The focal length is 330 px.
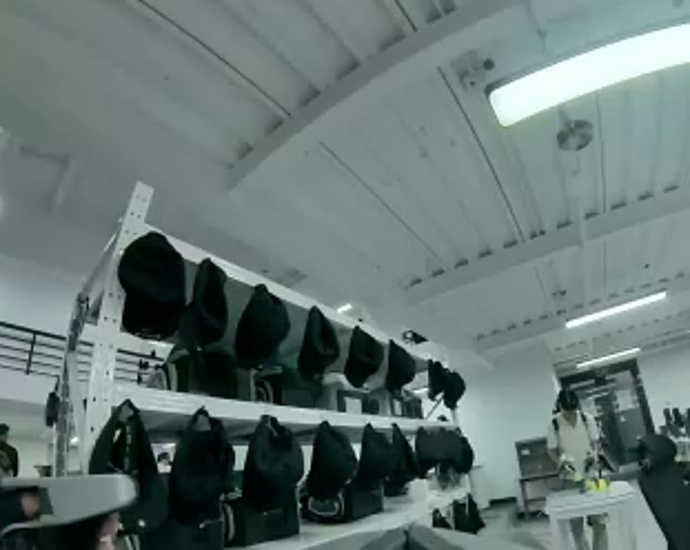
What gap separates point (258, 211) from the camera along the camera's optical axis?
2.296m

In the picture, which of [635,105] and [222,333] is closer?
[222,333]

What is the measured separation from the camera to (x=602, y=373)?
3715 mm

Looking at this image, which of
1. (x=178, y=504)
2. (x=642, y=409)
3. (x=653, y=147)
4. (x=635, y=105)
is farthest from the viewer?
(x=642, y=409)

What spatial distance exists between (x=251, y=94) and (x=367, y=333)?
127.3 cm

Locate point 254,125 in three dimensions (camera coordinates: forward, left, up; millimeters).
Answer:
(1770, 477, 786)

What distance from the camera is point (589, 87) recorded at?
45.52 inches

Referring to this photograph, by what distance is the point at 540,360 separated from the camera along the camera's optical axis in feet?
13.419

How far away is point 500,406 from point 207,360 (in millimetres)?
4470

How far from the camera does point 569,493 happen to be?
5.841 ft

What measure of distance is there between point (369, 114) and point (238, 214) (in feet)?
3.464

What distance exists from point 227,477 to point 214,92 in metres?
1.660

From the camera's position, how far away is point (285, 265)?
2.757m

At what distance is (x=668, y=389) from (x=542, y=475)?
2186 mm

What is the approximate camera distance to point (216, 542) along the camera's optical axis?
748 mm

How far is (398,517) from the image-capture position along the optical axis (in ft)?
3.558

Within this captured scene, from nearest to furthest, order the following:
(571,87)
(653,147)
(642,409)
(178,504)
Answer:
1. (178,504)
2. (571,87)
3. (653,147)
4. (642,409)

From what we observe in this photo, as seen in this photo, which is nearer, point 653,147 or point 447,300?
point 653,147

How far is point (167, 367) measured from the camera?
929 mm

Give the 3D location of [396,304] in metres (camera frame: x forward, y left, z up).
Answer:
(3.311, -0.502, -0.288)

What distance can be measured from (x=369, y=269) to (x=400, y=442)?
1.874 meters

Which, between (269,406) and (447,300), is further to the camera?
(447,300)

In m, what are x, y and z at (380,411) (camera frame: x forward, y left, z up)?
(1.516, -0.162, -0.654)
